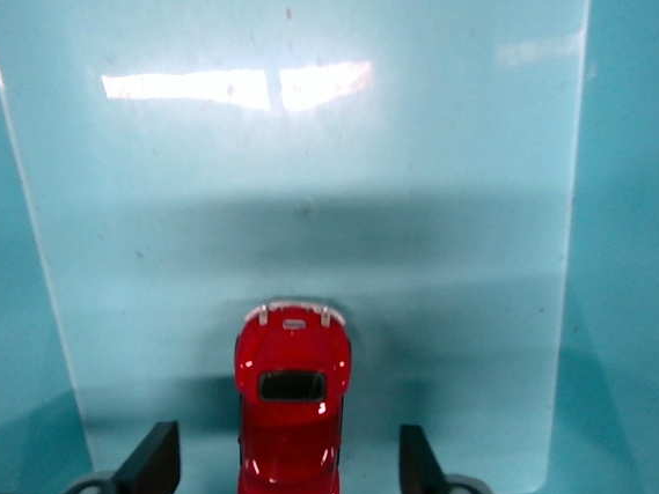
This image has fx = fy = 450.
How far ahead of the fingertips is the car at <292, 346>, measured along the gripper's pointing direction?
0.8 centimetres.
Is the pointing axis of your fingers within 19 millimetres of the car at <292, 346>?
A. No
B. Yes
A
